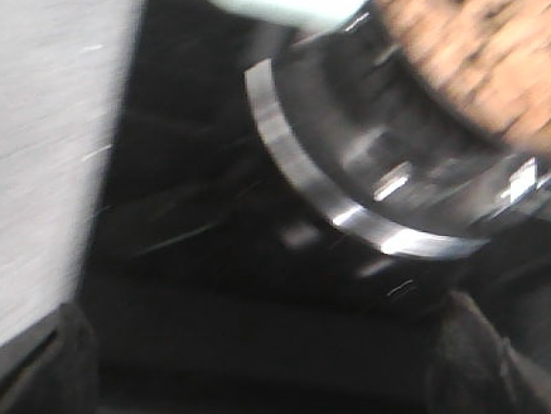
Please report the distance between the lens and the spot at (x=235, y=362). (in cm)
24.6
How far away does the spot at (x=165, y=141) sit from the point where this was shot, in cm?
27.5
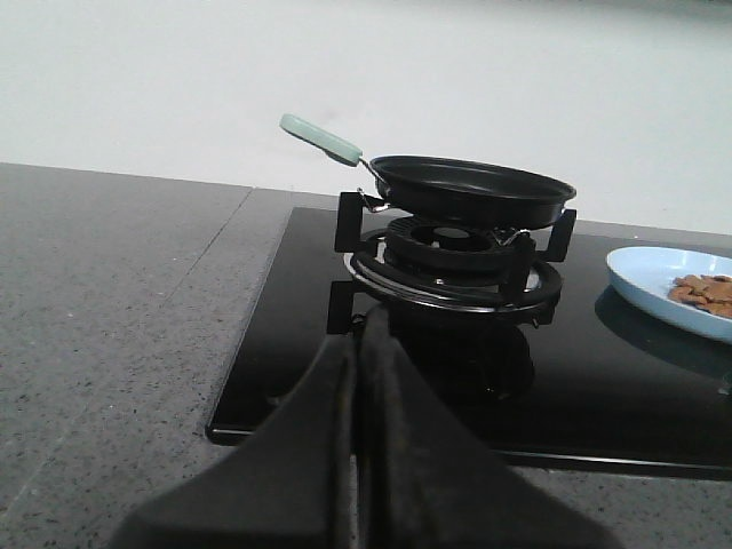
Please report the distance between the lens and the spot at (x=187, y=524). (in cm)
5.4
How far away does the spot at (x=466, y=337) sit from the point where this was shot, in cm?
36.7
